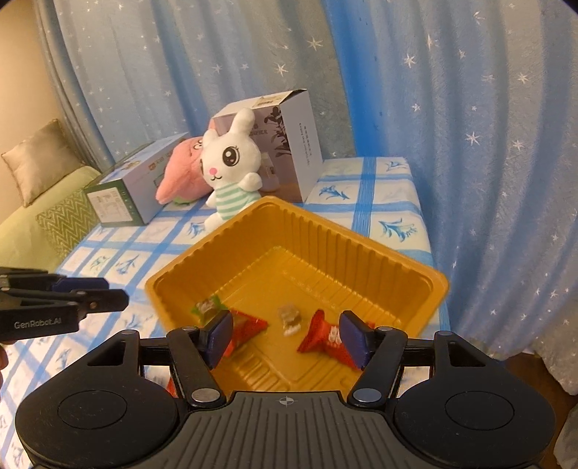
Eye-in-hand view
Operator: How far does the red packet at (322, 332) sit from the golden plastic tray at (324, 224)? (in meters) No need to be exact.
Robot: Approx. 0.12 m
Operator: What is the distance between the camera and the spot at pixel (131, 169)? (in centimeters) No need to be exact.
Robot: Approx. 53 cm
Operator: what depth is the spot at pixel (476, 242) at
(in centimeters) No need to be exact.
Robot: Approx. 56 cm
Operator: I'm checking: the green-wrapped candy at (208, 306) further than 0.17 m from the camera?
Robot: Yes
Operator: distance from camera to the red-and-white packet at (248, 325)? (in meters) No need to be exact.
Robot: Approx. 0.28 m
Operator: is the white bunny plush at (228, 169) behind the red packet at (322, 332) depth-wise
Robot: Yes
